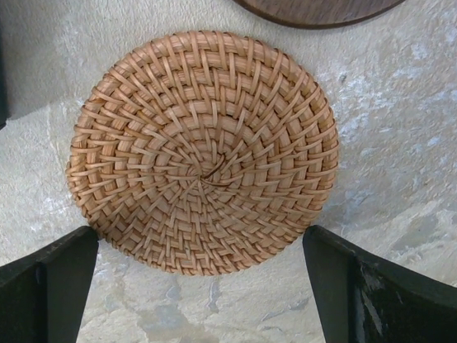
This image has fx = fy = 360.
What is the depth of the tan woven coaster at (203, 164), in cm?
13.3
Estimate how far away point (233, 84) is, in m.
0.117
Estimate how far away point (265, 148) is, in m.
0.128
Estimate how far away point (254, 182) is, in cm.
13.5
